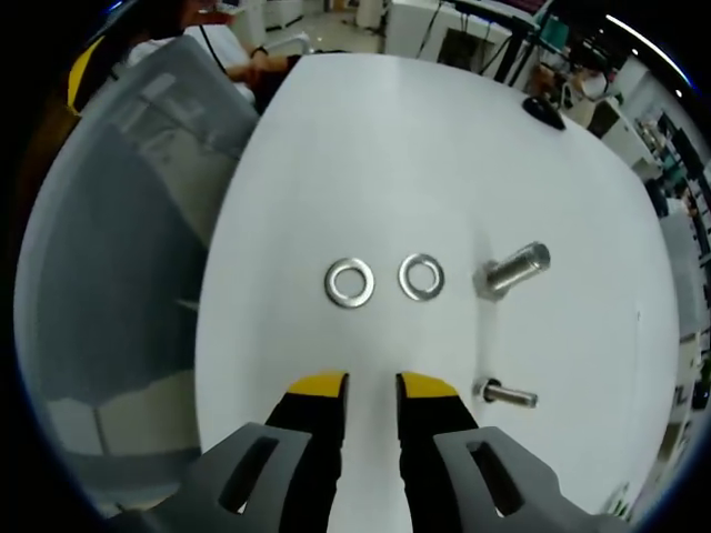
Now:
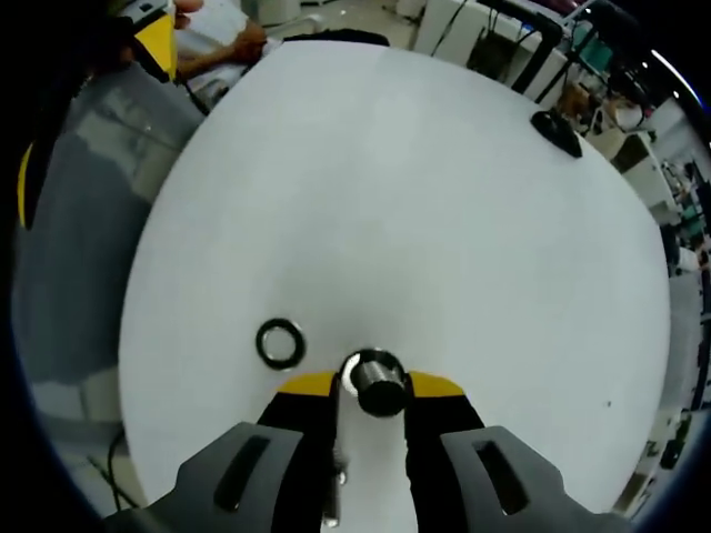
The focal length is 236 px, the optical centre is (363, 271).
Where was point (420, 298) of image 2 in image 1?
[505, 228]
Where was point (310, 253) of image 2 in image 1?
[425, 203]
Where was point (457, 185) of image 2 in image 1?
[497, 156]
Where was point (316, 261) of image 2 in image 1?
[431, 208]
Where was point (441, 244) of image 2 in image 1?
[503, 194]
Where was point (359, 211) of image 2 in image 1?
[447, 174]
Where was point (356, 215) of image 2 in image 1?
[446, 177]
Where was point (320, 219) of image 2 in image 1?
[422, 180]
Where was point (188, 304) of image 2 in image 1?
[313, 262]
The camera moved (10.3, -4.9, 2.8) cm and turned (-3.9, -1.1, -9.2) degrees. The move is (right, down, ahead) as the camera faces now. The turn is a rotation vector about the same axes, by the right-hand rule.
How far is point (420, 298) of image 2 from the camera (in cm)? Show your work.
Match in image 1: (505, 228)
Lens distortion: too large to triangulate
Depth by eye ≈ 15.7 cm
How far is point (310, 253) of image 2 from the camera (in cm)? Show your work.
Match in image 1: (425, 203)
Lens distortion: small
With the camera's turn undone = (425, 203) rotated by (3.9, 1.1, 9.2) degrees = (443, 196)
Parallax in x = 443 − 310 = 133 px
Pixels from centre = 443 − 363 = 80 px
Depth = (focal length × move right − pixels from centre × move ahead) / parallax = (236 × 10.3 − 80 × 2.8) / 133 = (2430.8 − 224) / 133 = 2206.8 / 133 = 16.6 cm
